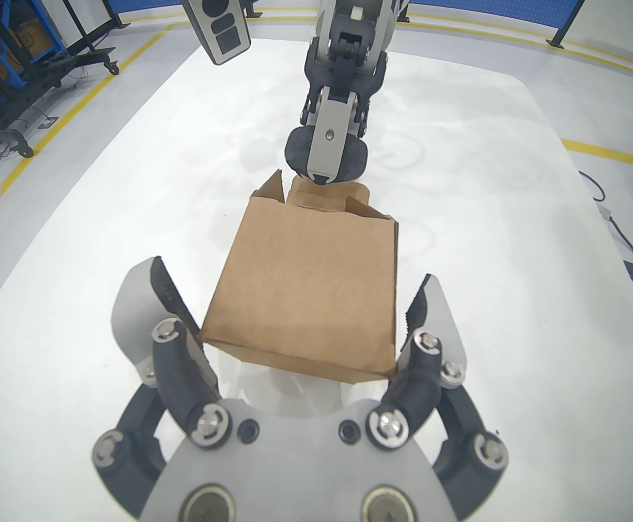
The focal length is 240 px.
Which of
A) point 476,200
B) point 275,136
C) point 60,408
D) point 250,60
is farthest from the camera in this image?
point 250,60

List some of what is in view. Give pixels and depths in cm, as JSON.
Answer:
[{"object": "carton", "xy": [317, 247], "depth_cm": 11.3}]

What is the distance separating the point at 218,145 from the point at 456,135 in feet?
0.990

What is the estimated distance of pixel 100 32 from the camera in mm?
2135

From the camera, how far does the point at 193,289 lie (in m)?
0.191

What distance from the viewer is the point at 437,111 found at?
1.055 feet

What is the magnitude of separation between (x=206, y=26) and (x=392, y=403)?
22.7 cm

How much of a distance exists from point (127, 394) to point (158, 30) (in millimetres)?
3402

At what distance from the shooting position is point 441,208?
237 millimetres

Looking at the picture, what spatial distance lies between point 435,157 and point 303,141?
0.642 feet

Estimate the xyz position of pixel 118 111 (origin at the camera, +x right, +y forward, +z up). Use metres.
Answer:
(-1.181, 1.427, 0.988)

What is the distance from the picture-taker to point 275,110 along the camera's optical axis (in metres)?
0.310

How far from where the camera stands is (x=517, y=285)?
0.645 feet

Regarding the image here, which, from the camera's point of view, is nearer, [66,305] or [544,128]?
[66,305]

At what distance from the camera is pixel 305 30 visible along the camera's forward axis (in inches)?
76.19

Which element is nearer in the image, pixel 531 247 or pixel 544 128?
pixel 531 247

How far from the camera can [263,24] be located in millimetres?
2044

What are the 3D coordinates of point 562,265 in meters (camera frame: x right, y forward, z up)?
(0.246, 0.207, 0.000)
